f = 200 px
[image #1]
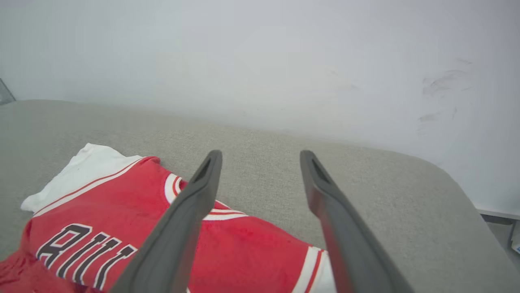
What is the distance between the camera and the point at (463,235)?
270 mm
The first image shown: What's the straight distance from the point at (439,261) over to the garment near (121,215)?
379 mm
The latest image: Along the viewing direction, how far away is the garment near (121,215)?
204 mm
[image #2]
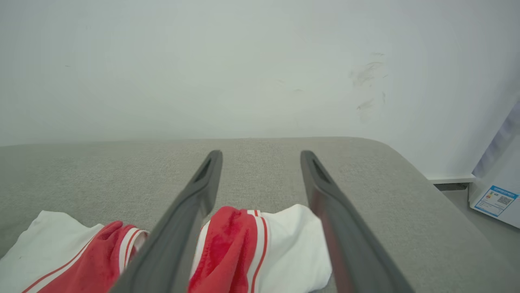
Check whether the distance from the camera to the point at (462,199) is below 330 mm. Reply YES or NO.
NO
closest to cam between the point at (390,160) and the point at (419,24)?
the point at (390,160)
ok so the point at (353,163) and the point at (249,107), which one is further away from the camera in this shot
the point at (249,107)
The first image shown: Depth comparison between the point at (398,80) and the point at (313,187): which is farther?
the point at (398,80)
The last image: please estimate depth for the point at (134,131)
622 mm
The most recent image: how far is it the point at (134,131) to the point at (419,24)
856 mm
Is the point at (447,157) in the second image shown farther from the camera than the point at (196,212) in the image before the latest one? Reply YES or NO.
YES
